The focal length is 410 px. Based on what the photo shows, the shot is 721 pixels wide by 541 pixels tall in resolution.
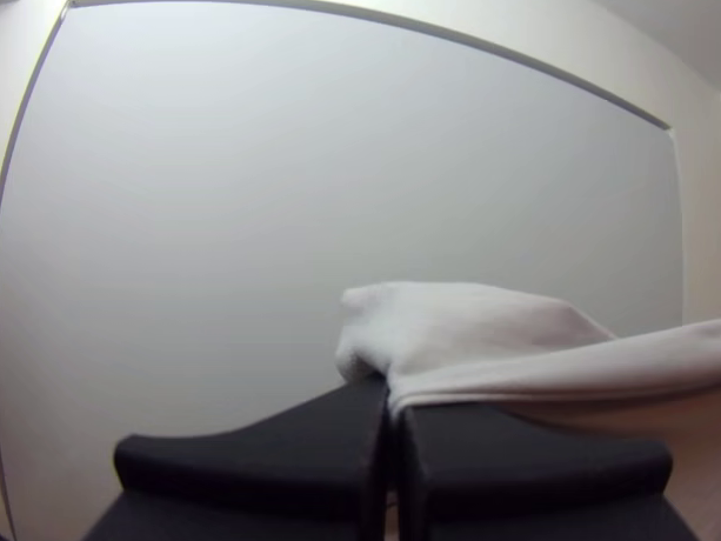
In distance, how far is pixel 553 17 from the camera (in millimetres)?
964

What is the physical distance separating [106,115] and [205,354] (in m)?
0.558

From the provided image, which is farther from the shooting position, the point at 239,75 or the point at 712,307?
the point at 712,307

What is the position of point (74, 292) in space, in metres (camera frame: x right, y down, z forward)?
(-0.576, 0.041, 0.667)

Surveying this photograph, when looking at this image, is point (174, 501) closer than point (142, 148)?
Yes

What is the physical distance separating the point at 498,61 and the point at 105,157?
3.153 ft

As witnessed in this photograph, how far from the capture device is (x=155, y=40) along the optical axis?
29.49 inches

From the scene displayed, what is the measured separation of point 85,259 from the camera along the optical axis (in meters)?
0.679

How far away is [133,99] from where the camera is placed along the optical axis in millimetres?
728

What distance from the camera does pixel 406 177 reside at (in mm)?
824

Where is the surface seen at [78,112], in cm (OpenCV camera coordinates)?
(-64.2, -35.3, 69.9)

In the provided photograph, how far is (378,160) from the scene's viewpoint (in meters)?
0.815

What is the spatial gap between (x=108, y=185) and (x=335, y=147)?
48.2 cm

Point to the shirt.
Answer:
(513, 349)

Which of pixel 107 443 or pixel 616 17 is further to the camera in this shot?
pixel 616 17

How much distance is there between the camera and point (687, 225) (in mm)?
1003

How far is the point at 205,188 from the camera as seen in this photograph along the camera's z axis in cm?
74.2

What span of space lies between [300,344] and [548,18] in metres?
1.146
